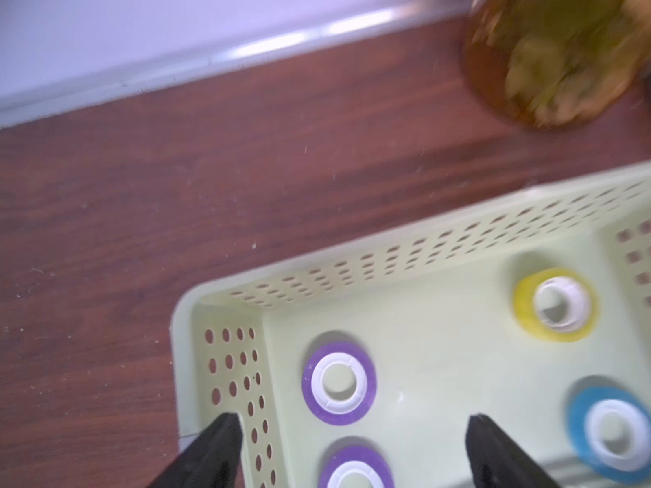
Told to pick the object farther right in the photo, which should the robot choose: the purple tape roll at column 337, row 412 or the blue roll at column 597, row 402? the blue roll
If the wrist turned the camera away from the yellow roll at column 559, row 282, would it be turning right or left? left
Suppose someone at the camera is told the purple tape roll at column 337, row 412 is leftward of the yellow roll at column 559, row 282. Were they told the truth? yes
